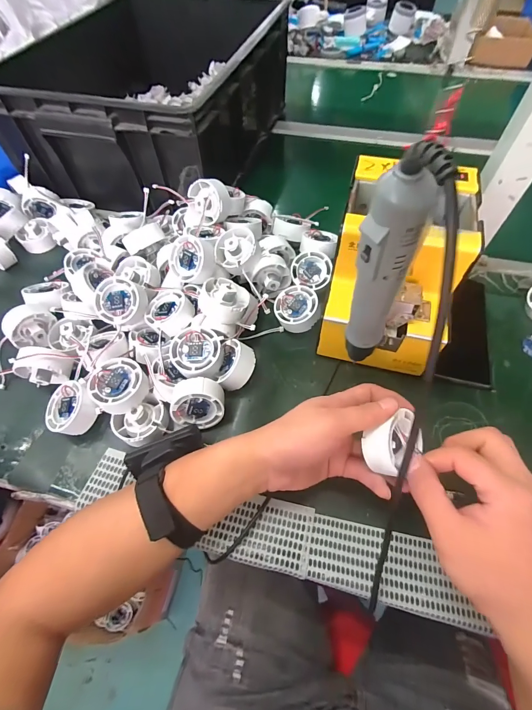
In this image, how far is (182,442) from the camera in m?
0.31

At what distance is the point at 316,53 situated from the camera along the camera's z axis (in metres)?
0.90

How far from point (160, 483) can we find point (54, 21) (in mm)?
913

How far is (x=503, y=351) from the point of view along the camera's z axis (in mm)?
403

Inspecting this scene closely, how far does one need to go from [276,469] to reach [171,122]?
0.42 m

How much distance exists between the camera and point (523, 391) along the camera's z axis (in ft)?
1.25

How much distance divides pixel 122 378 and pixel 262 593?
0.30 meters

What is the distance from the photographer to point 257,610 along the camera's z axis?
15.27 inches

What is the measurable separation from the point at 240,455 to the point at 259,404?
0.372 ft

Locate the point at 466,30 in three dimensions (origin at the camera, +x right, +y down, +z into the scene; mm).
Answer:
(464, -752, 767)

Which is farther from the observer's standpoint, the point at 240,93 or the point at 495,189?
the point at 240,93

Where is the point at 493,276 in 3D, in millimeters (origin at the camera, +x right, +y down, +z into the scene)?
(308, -106, 448)

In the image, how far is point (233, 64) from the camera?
454mm

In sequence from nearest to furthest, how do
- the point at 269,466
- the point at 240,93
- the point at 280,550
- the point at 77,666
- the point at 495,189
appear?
the point at 269,466 → the point at 280,550 → the point at 495,189 → the point at 240,93 → the point at 77,666

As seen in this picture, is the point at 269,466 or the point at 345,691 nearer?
the point at 269,466

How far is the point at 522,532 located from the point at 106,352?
1.275 ft

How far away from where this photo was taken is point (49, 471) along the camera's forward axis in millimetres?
345

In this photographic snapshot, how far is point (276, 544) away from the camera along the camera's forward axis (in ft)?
0.99

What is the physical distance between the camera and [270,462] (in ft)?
0.84

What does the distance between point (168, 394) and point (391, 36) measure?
1.18m

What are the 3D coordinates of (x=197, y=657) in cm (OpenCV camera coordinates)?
(-8.3, 36.6, 40.0)

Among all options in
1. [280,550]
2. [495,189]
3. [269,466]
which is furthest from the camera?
[495,189]

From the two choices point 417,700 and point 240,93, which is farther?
point 240,93
